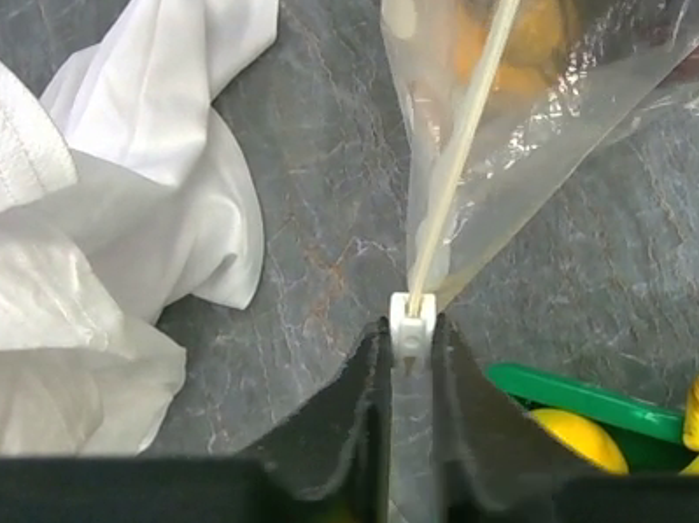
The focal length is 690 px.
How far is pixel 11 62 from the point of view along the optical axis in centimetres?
46.6

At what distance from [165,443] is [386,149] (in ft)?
0.716

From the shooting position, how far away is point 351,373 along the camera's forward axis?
0.370 feet

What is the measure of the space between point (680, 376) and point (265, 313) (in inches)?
8.67

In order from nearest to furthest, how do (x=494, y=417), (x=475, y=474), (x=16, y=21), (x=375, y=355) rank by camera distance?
(x=475, y=474), (x=494, y=417), (x=375, y=355), (x=16, y=21)

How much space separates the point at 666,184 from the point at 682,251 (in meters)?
0.032

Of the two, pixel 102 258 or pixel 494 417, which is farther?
pixel 102 258

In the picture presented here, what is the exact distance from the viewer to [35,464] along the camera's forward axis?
36 millimetres

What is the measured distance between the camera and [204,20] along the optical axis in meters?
0.369

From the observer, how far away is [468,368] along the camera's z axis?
11.4 cm

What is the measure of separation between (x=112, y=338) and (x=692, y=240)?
9.84 inches

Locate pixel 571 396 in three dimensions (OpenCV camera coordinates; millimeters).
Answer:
(89, 54, 269)

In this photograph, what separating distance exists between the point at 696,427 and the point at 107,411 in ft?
0.774

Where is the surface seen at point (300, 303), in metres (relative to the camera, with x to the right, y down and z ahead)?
(-0.026, 0.023, 0.385)

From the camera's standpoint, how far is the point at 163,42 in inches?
14.20

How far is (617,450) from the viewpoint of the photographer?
26.9 cm

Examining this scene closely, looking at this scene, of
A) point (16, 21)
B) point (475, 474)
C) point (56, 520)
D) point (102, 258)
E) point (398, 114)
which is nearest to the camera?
point (56, 520)

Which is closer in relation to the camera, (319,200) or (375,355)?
(375,355)

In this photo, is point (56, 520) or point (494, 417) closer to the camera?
point (56, 520)

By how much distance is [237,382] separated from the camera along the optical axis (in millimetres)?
401

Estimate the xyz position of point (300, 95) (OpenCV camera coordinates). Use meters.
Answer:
(-0.026, -0.092, 0.383)

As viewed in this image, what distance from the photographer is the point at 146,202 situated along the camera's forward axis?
1.022ft

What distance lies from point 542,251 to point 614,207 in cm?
4.0
